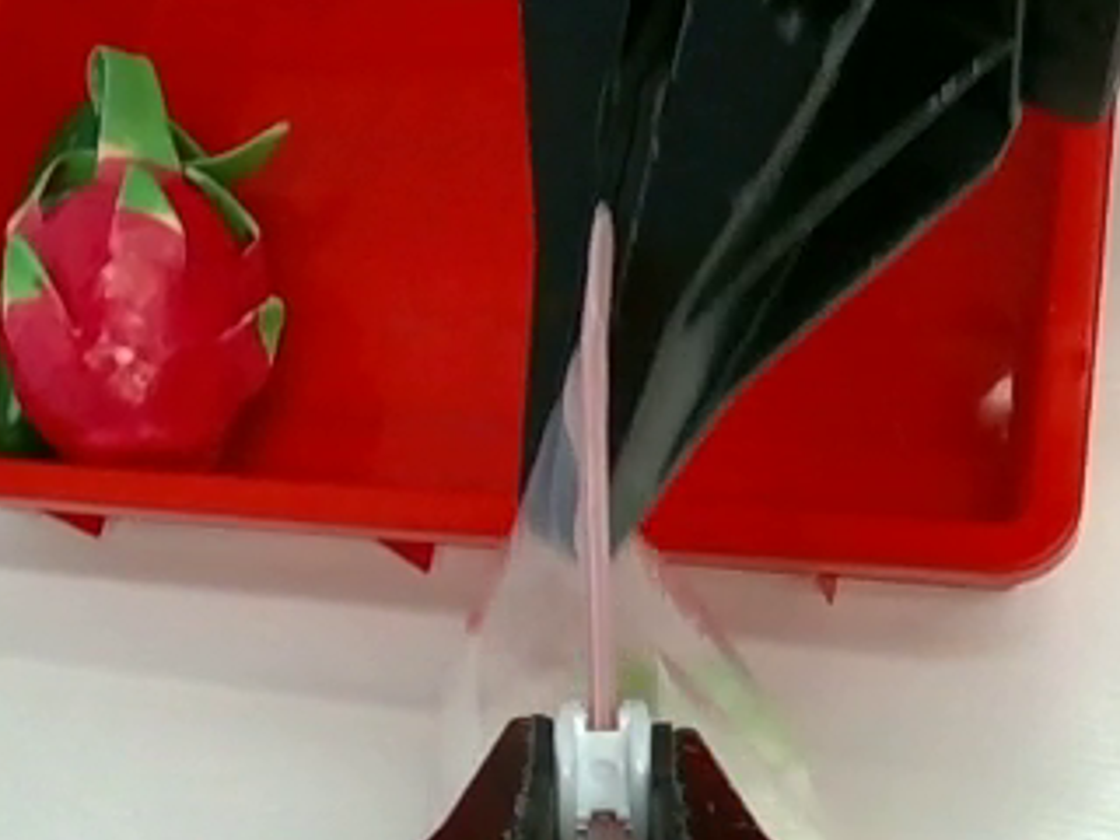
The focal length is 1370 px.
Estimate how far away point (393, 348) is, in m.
0.522
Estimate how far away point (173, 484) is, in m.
0.443
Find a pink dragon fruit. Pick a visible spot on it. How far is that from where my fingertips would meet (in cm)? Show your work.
Where the fingertips would meet: pixel (617, 768), depth ≈ 14.9 cm
Pink dragon fruit: pixel (134, 330), depth ≈ 45.8 cm
Ahead = object depth − fingertip depth = 45.8 − 14.9 = 30.9 cm
Right of the fingertips ≈ -16.7 cm
Down from the fingertips ≈ -10.7 cm
Distance = √(ahead² + right² + down²) = √(30.9² + (-16.7)² + (-10.7)²) = 36.7 cm
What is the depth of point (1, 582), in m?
0.549
